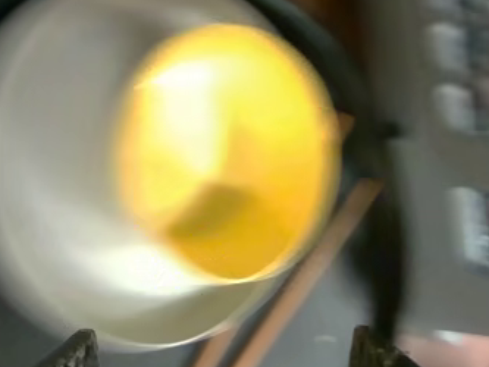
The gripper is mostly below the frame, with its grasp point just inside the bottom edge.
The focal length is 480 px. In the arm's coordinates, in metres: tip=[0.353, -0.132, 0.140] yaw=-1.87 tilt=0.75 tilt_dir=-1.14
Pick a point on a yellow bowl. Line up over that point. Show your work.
Yellow bowl: pixel (225, 147)
Going straight down, the gripper lands at: (42, 261)
Error right in the picture ≈ 0.101 m
Error up in the picture ≈ 0.057 m
Picture right, in the arm's axes = (cos(yaw), sin(yaw)) = (cos(-1.87), sin(-1.87)) = (-0.295, -0.956)
Picture up, in the arm's axes = (-sin(yaw), cos(yaw)) = (0.956, -0.295)
Move = error right * picture right + error up * picture up = 0.101 * (-0.295, -0.956) + 0.057 * (0.956, -0.295) = (0.025, -0.113) m
Goal = tip + move = (0.353, -0.132) + (0.025, -0.113) = (0.378, -0.245) m
Distance to move = sqrt(0.025^2 + (-0.113)^2) = 0.116 m
Already lined up (within 0.02 m)? 0.116 >= 0.02, so no
